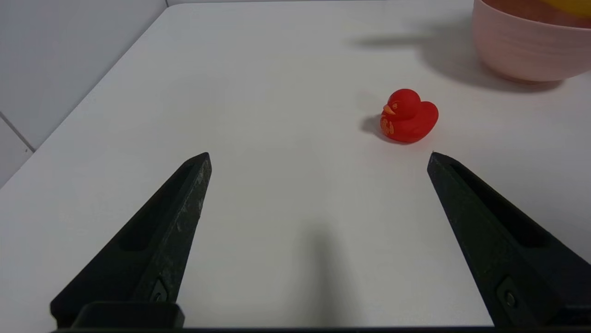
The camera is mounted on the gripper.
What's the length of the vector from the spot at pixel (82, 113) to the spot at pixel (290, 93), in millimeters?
approximately 219 mm
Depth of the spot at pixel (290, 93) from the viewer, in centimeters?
approximately 32 cm
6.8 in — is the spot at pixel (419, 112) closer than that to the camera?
no
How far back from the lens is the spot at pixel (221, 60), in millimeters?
approximately 385 mm
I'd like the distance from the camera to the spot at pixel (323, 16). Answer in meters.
approximately 0.49 m
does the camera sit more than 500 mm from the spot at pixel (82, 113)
no
